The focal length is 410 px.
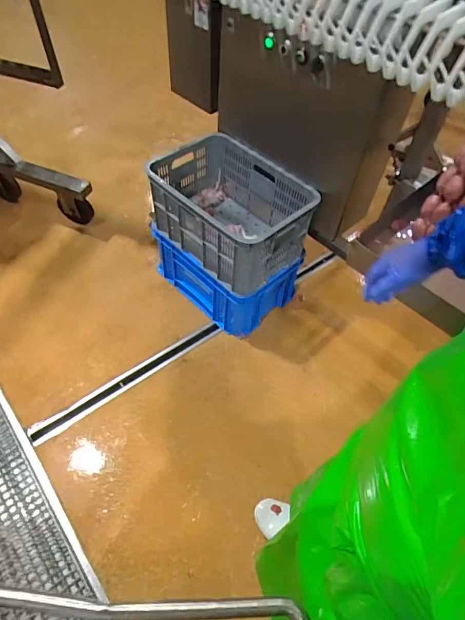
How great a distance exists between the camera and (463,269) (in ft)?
1.819

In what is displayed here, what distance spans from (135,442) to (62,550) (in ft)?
1.162

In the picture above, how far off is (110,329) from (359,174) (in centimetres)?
104.2

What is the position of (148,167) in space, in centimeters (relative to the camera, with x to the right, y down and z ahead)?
(-28.6, -48.5, 140.2)

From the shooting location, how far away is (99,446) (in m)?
1.295

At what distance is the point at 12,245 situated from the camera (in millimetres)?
1872

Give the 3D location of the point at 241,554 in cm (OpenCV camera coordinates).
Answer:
(2.7, 68.2, 115.1)

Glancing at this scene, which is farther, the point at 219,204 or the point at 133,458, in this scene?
the point at 219,204

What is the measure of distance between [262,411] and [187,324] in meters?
0.452

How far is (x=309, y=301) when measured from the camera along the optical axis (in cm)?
169.5

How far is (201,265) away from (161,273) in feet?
1.115

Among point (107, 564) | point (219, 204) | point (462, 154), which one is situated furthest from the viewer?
point (219, 204)

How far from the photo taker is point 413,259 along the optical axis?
614 mm

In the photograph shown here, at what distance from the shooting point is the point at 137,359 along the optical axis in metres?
1.515

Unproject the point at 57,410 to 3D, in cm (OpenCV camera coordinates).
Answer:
(-57.6, 33.2, 135.5)

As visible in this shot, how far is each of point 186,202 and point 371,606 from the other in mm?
1085

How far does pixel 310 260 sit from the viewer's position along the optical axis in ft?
5.955

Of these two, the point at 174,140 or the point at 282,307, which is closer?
the point at 282,307

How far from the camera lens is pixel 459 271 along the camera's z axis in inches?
22.04

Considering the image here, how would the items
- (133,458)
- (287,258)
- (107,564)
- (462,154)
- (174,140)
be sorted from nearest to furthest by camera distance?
(462,154) → (107,564) → (133,458) → (287,258) → (174,140)

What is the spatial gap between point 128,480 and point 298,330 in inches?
31.57

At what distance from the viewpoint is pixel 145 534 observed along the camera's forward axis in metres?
1.159

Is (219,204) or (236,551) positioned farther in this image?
(219,204)
